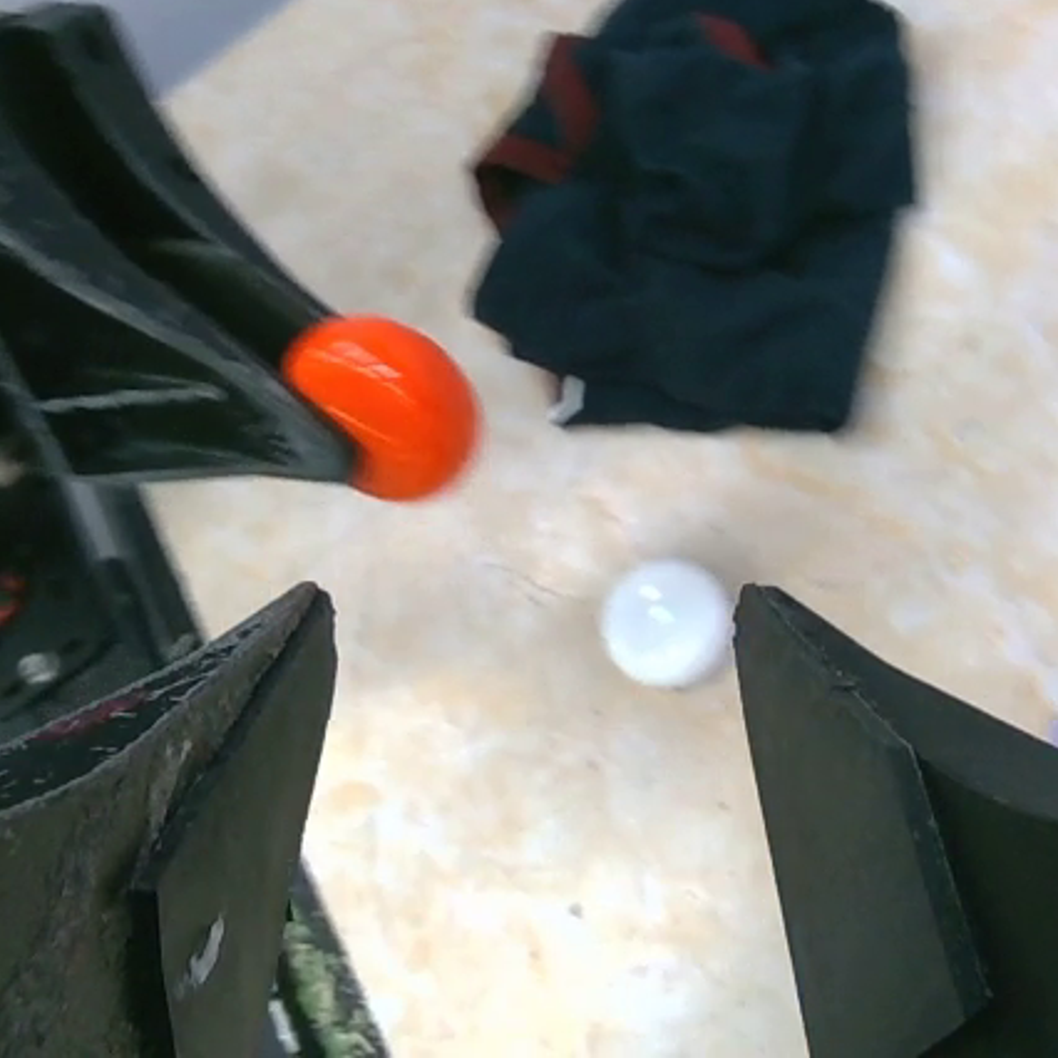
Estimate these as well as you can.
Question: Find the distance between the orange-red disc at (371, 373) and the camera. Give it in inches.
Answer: 9in.

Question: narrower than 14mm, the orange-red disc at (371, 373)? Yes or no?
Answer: No.

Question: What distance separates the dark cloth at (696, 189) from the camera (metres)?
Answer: 0.38m.

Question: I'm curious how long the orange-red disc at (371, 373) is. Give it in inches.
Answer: 2in.

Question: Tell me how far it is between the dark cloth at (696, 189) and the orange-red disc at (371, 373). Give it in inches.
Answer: 8in.

